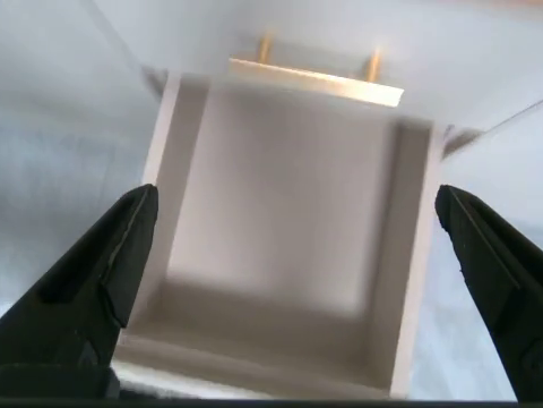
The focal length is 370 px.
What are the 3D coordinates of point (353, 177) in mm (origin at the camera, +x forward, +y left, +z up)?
(591, -131, 43)

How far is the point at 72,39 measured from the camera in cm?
34.7

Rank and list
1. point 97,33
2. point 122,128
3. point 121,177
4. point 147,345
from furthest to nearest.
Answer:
point 121,177, point 122,128, point 147,345, point 97,33

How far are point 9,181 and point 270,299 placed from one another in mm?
798

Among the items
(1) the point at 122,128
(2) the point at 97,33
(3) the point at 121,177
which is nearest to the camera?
(2) the point at 97,33

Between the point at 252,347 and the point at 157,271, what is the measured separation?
0.18 metres

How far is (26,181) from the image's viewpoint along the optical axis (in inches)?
37.37

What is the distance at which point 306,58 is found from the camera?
0.30 metres

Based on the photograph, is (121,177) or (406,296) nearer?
(406,296)

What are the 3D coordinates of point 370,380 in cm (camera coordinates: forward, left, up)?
(47.1, -12.6, -22.4)

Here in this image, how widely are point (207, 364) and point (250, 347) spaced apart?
0.11 meters

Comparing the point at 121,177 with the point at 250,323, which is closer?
the point at 250,323

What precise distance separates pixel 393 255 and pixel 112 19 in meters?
0.43

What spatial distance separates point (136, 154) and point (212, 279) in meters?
0.50

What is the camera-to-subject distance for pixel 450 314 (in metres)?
0.89

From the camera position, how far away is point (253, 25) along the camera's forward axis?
270 millimetres

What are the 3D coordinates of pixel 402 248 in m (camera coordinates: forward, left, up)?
(0.478, -0.169, -0.058)

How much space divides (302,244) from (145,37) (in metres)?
0.37

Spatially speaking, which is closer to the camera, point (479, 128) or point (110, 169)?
point (479, 128)

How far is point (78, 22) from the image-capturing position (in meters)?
0.31

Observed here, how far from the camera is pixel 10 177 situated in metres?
0.95

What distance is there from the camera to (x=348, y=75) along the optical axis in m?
0.32

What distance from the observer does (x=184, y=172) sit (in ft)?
1.88
